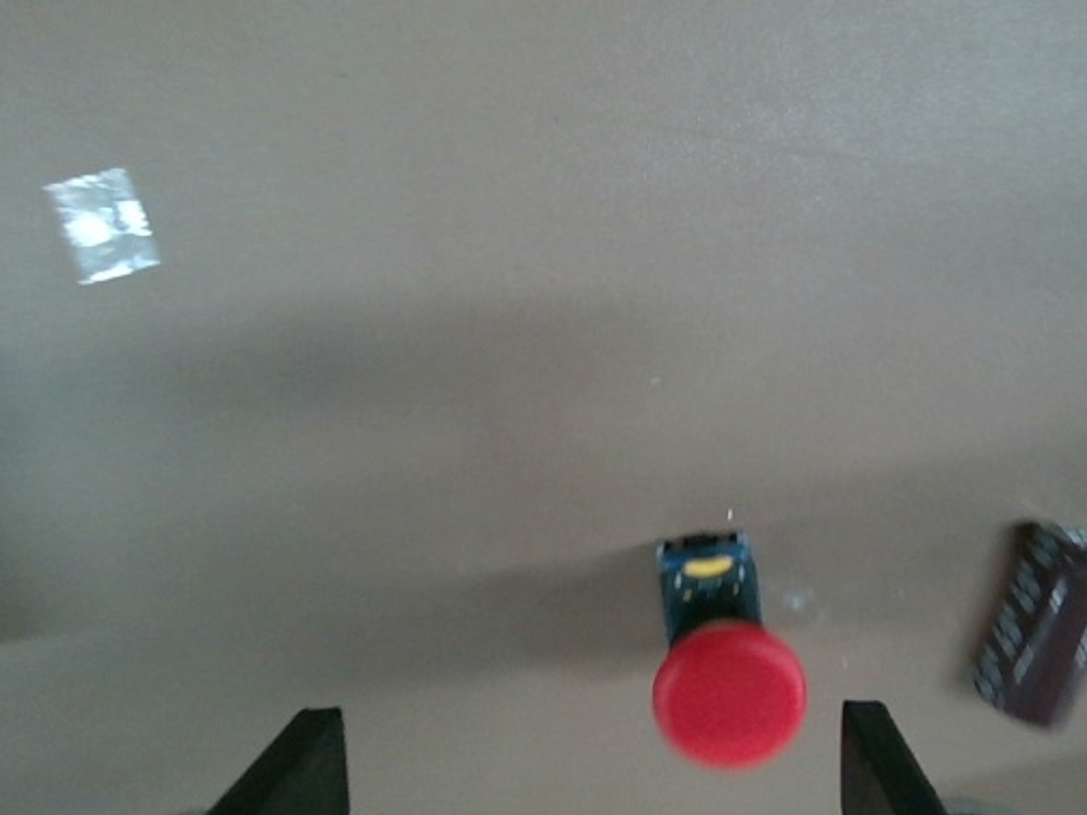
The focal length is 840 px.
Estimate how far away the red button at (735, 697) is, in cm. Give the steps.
Actual size ≈ 3.8 cm
Opposite edges: (663, 661), (797, 728)
Size in the image = √((797 - 663)² + (728 - 661)²) = 150 px
Distance = focal length · actual size / size in the image = 840 · 3.8 / 150 = 21.3 cm
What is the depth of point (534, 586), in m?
0.279
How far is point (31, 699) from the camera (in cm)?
28.1
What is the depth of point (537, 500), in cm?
27.3
